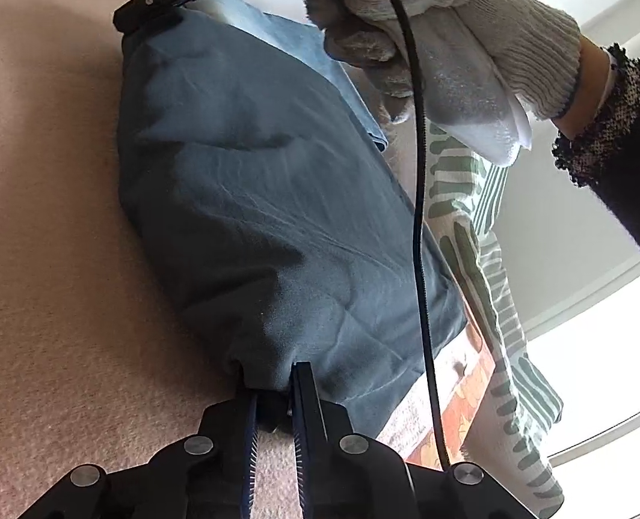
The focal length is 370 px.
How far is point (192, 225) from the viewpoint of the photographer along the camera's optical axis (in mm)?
133

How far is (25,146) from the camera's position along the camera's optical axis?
5.01 inches

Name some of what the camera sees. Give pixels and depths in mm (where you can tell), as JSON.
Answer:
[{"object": "green striped cloth", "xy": [482, 252]}, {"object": "pants", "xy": [259, 216], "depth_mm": 151}]

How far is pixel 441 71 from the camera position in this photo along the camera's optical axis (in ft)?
0.519

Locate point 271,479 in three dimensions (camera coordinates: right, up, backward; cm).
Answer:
(-1.9, -9.5, -13.9)

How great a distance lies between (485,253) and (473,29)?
3.239 ft

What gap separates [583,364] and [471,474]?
190.1 cm

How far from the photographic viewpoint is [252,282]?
5.06 inches

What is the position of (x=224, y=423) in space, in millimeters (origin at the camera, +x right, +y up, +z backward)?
(-24, -43, -88)

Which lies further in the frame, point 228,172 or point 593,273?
point 593,273

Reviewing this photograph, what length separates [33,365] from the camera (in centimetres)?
9.1

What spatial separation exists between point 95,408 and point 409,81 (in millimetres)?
199

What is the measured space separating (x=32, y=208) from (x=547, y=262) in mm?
1693

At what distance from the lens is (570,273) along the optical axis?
4.493 ft

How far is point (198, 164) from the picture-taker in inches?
5.88

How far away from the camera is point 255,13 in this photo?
1.402ft

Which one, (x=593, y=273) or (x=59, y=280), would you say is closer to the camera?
(x=59, y=280)

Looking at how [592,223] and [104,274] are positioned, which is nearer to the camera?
[104,274]
